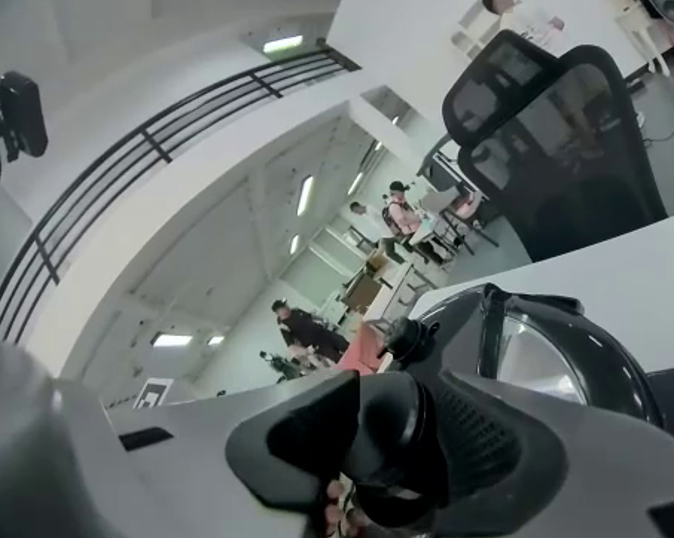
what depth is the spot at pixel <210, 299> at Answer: 16ft
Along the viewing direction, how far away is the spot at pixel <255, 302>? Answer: 21ft
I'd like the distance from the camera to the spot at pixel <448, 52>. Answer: 7ft
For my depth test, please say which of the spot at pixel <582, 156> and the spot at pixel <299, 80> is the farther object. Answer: the spot at pixel <299, 80>
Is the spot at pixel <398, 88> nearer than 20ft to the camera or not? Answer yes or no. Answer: yes
